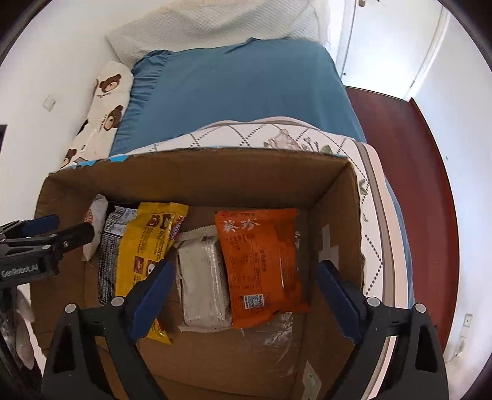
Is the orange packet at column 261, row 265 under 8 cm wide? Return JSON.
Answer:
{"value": true}
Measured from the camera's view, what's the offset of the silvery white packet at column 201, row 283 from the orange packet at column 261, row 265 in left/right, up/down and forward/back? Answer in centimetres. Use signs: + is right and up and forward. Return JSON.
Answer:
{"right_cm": -5.8, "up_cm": -2.2, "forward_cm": 0.6}
